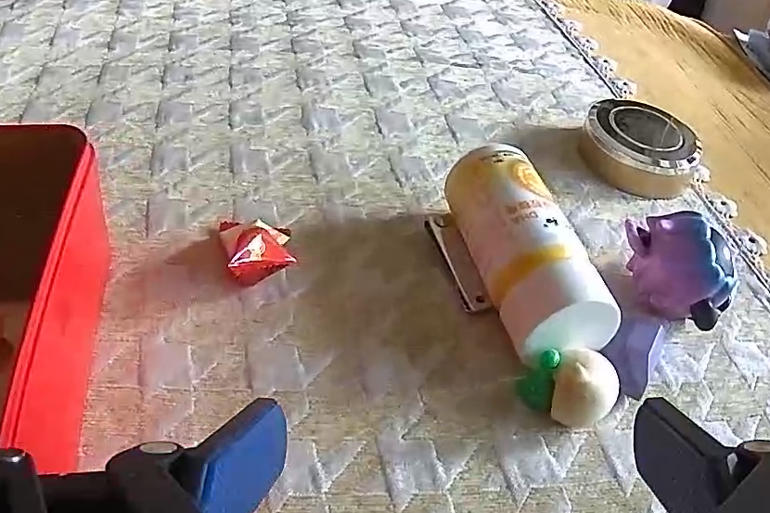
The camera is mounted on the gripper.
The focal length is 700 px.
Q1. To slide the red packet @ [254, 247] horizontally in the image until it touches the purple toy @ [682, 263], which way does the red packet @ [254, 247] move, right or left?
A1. Right

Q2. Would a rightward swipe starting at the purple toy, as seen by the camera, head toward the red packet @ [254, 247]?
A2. No

